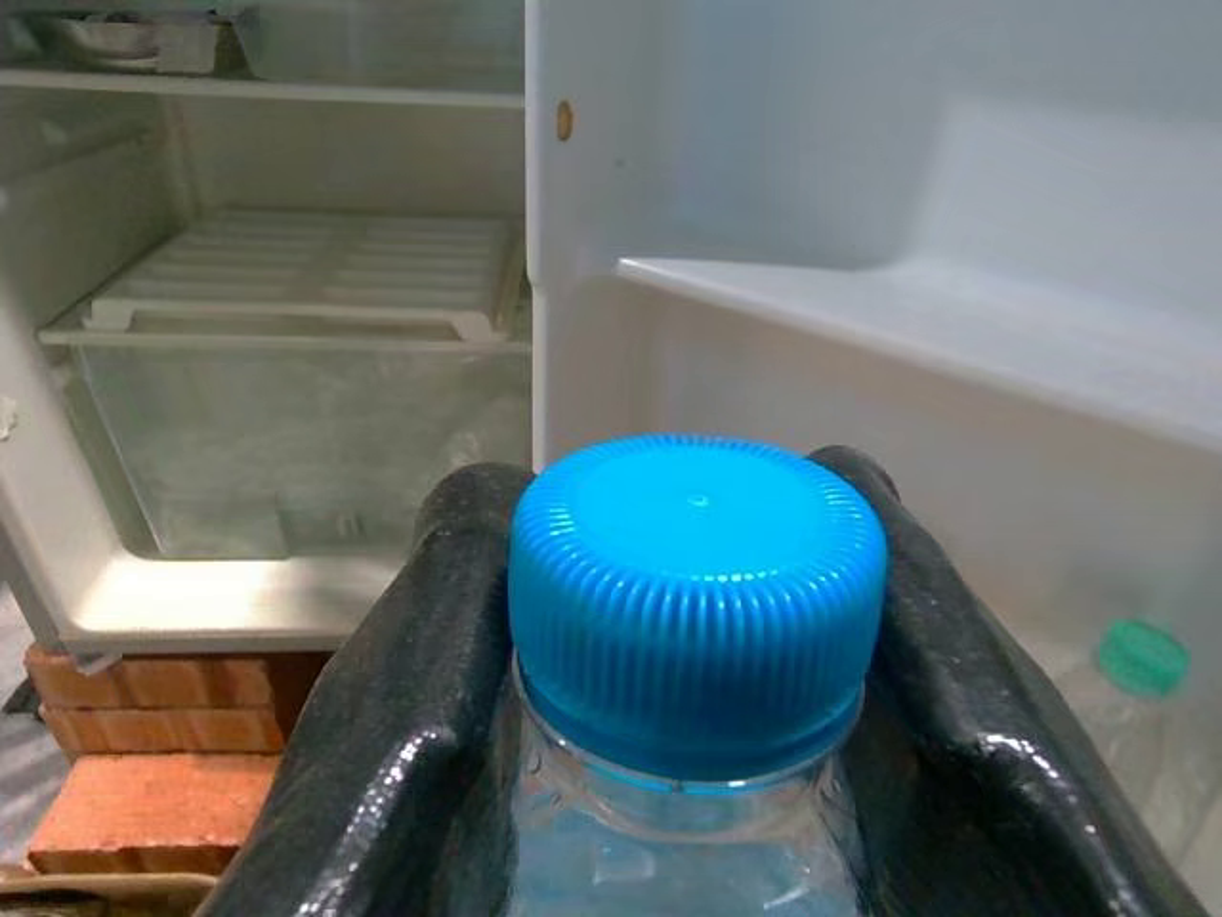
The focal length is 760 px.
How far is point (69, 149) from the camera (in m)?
0.60
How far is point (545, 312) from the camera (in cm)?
34.8
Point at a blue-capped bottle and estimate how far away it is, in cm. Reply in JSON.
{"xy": [697, 577], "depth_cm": 5.9}
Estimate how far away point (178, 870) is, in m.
0.69
